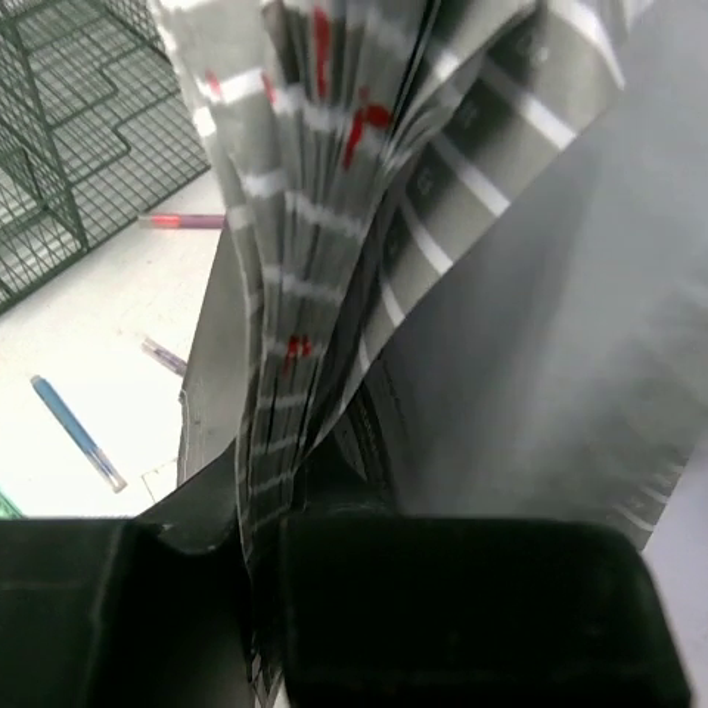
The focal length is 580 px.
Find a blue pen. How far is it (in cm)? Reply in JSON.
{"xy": [46, 391], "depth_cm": 48.0}
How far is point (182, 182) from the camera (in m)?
0.588
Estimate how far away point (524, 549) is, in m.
0.033
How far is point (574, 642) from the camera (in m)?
0.030
